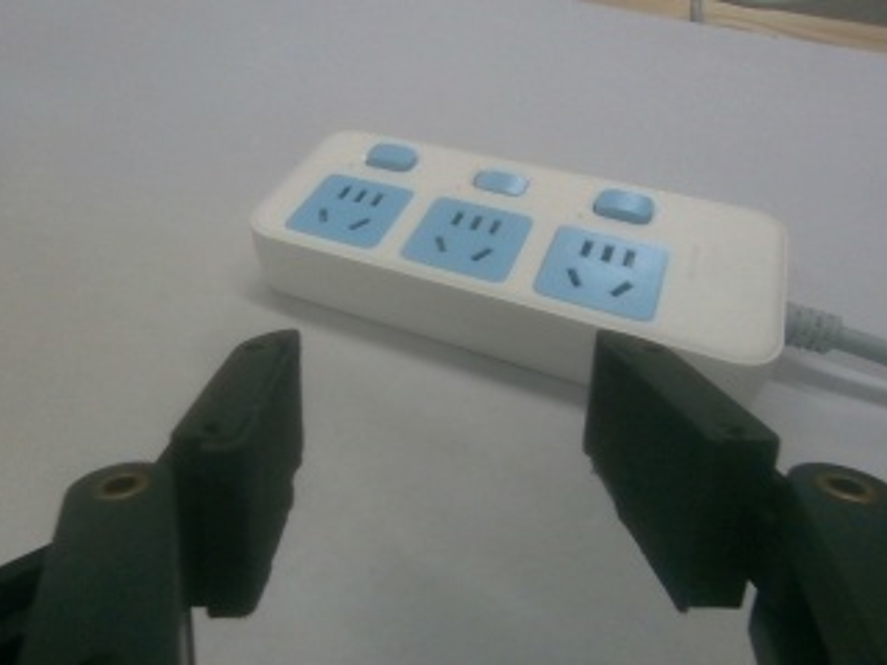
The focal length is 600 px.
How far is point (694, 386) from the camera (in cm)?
8.0
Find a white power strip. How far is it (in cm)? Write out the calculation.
Pixel: (503, 256)
Edge pixels: (255, 213), (782, 318)
Span in pixels = sqrt((782 - 255)^2 + (318 - 213)^2) = 537 px
Real span ≈ 16.4 cm
Distance = focal length * real span / span in pixels = 600 * 16.4 / 537 = 18.3 cm
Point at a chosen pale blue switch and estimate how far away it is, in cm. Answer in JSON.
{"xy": [505, 184], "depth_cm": 21.0}
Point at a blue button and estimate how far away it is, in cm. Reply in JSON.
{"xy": [627, 206], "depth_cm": 19.5}
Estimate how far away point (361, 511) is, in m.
0.164
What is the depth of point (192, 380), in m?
0.196
